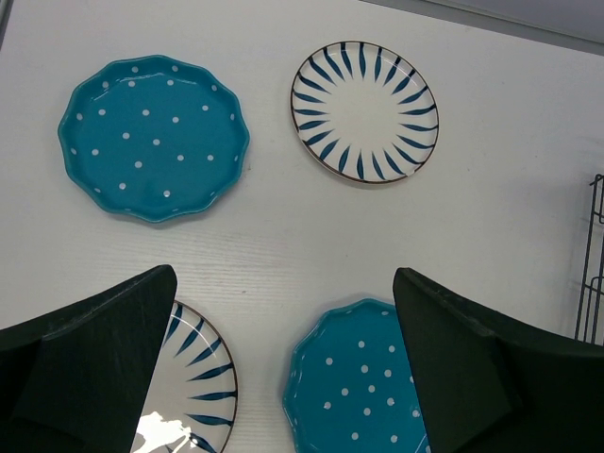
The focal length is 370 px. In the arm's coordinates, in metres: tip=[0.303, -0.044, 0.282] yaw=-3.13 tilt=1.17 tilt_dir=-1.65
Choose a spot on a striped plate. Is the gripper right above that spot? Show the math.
Striped plate: at (190, 410)
Spot straight below the gripper: (238, 312)
Offset right in the image ~ -0.043 m
Offset up in the image ~ -0.097 m
Image right, in the arm's axes = (cos(yaw), sin(yaw)) = (cos(-3.13), sin(-3.13)) = (-1.000, -0.012)
Image up, in the arm's axes = (-sin(yaw), cos(yaw)) = (0.012, -1.000)
Move = offset right * image right + offset up * image up = -0.043 * (-1.000, -0.012) + (-0.097) * (0.012, -1.000) = (0.042, 0.098) m
New position = tip + move = (0.303, -0.044) + (0.042, 0.098) = (0.345, 0.054) m
Distance to move = sqrt(0.042**2 + 0.098**2) = 0.107 m
Lined up (within 0.02 m)? 0.107 >= 0.02, so no
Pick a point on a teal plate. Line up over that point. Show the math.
Teal plate: at (351, 396)
Spot straight below the gripper: (238, 312)
Offset right in the image ~ 0.125 m
Offset up in the image ~ -0.087 m
Image right, in the arm's axes = (cos(yaw), sin(yaw)) = (cos(-3.13), sin(-3.13)) = (-1.000, -0.012)
Image up, in the arm's axes = (-sin(yaw), cos(yaw)) = (0.012, -1.000)
Move = offset right * image right + offset up * image up = 0.125 * (-1.000, -0.012) + (-0.087) * (0.012, -1.000) = (-0.126, 0.085) m
New position = tip + move = (0.303, -0.044) + (-0.126, 0.085) = (0.177, 0.041) m
Distance to move = sqrt((-0.126)**2 + 0.085**2) = 0.152 m
Lined up already (within 0.02 m)? 0.152 >= 0.02, so no
